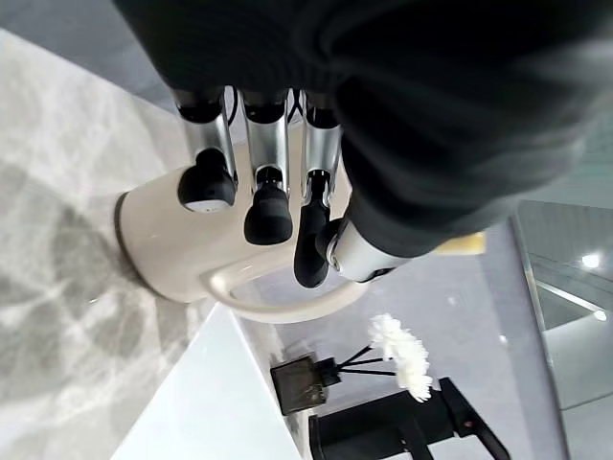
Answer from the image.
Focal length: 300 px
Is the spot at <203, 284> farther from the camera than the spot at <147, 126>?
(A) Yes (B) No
B

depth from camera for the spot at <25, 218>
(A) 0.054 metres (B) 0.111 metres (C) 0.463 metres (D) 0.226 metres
B

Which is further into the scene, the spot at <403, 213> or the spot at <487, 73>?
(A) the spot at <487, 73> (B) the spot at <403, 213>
B

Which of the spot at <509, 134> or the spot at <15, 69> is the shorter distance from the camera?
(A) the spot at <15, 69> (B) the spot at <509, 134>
B

